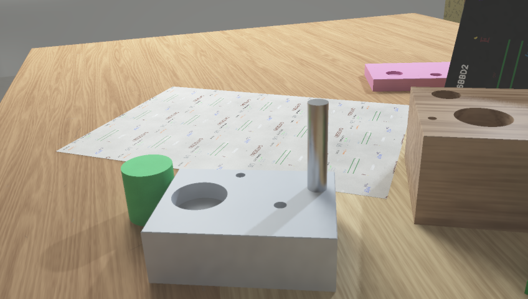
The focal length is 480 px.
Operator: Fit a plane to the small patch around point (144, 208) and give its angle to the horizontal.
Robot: roughly 90 deg
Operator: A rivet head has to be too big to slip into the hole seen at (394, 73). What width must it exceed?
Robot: roughly 2 cm
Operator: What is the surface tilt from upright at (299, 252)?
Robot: roughly 0 deg
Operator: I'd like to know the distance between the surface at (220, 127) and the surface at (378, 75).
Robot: roughly 22 cm
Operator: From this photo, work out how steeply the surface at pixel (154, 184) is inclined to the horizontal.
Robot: roughly 90 deg
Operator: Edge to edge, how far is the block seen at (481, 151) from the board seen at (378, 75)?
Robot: roughly 19 cm
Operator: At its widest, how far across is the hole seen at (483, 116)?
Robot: roughly 4 cm
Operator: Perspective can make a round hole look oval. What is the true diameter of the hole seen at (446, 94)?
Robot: roughly 2 cm
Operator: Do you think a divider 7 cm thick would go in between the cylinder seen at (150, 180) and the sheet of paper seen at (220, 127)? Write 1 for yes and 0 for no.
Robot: 0
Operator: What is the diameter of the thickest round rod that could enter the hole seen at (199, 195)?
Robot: roughly 3 cm
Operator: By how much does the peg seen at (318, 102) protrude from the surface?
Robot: roughly 5 cm
